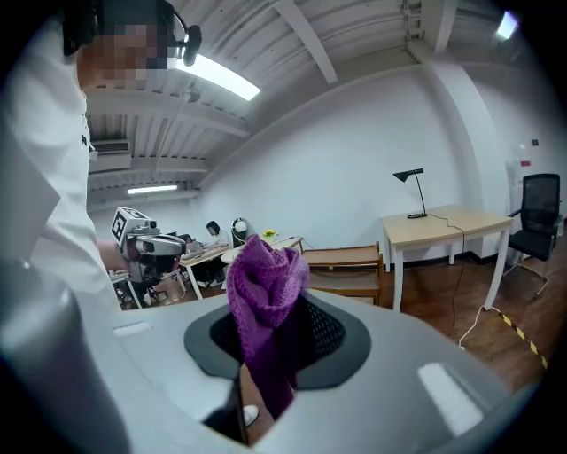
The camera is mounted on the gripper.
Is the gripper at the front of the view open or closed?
It looks closed on something.

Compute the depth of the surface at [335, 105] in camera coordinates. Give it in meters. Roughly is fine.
1.4

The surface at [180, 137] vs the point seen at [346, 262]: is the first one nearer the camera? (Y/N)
N

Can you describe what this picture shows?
A fisheye view of a white-walled room with wooden tables, a desk lamp and an office chair, with purple knitted fabric in front of the camera and a person in white standing on the left.

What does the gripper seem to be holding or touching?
A piece of purple knitted fabric.

